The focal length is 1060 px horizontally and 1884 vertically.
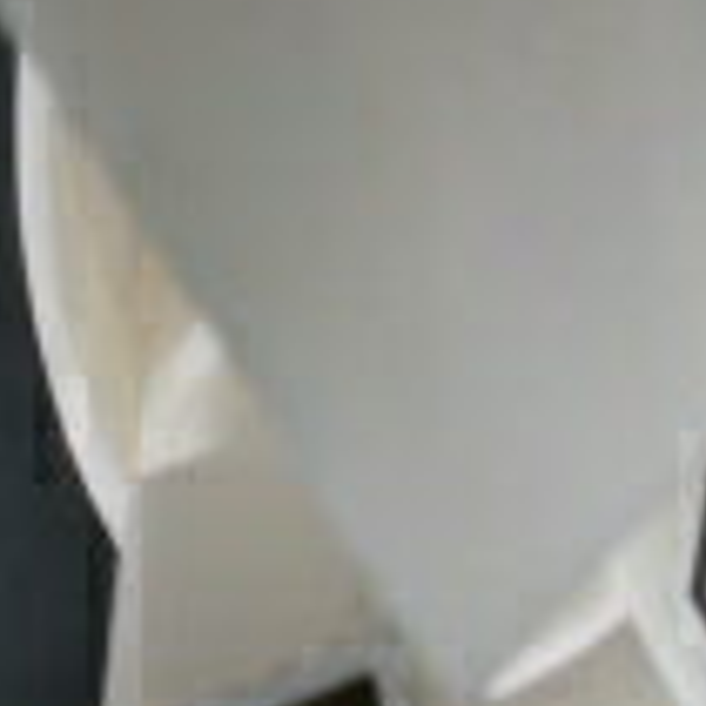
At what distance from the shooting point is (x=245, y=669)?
82 millimetres

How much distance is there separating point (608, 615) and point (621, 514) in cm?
10.4

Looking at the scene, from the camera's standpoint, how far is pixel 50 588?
171mm

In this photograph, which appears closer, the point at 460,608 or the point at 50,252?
the point at 460,608

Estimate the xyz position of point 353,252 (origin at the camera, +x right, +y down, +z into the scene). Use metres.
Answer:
(0.000, -0.003, 0.053)

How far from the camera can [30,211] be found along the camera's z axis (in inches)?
4.45

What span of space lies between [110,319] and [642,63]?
89 millimetres

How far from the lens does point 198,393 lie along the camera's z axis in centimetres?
12.8

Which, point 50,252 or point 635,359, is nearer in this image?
point 635,359

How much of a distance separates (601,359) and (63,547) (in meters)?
0.13

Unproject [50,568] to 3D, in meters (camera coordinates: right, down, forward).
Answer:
(-0.050, 0.020, 0.170)

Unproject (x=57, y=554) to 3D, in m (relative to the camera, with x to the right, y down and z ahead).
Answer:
(-0.048, 0.019, 0.169)

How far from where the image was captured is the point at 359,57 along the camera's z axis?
5.2 cm

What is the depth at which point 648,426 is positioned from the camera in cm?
5.6

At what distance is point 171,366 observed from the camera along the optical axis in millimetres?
130

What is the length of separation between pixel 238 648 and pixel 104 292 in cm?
5.3

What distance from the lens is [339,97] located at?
0.171 ft

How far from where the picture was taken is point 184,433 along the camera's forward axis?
0.13 meters
